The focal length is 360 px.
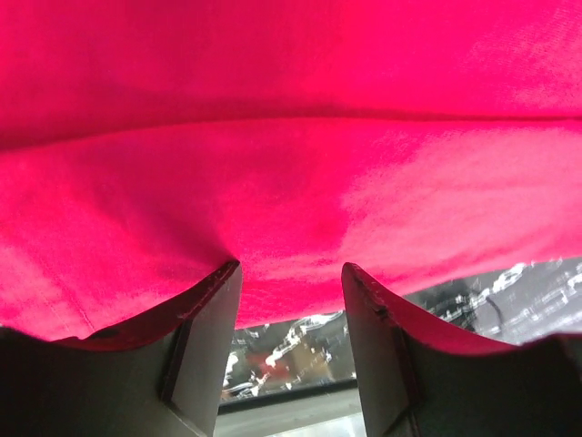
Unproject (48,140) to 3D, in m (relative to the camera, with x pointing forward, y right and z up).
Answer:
(0.094, -0.065, 0.022)

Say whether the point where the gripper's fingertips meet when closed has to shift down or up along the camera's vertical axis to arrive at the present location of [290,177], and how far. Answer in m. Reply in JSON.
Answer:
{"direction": "up", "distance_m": 0.034}

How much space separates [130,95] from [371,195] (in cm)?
8.9

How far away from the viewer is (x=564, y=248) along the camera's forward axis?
0.719 ft

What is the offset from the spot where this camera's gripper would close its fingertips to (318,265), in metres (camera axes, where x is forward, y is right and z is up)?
(0.012, 0.014, 0.000)

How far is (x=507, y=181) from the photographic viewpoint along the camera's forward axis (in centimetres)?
15.5

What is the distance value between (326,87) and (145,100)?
5.0 cm

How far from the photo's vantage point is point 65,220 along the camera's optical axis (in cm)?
11.2

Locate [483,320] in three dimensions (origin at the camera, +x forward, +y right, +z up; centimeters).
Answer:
(34.7, 18.8, -9.8)

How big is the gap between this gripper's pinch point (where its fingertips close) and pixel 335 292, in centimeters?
4.3

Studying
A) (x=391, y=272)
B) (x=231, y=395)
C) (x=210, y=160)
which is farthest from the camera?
(x=231, y=395)

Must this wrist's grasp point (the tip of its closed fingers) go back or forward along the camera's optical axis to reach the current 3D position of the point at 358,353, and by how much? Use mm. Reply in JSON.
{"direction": "back", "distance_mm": 45}

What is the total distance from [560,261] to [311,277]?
23.5cm

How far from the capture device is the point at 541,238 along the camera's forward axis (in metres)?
0.203

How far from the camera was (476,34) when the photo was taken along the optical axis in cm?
10.2

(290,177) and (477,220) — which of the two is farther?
(477,220)

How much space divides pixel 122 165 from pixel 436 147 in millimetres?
107

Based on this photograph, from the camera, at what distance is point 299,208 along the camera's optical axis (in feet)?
0.433

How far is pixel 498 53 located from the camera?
0.109 m

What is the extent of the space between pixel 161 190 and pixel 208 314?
4.3cm

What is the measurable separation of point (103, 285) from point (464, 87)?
148 mm

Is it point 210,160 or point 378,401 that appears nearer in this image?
point 378,401

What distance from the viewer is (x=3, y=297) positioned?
128 millimetres

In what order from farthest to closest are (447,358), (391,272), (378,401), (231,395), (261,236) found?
1. (231,395)
2. (391,272)
3. (261,236)
4. (378,401)
5. (447,358)

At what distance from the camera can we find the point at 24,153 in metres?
0.094

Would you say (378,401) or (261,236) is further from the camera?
(261,236)

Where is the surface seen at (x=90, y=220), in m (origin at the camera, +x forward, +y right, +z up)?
(0.115, -0.066, 0.000)
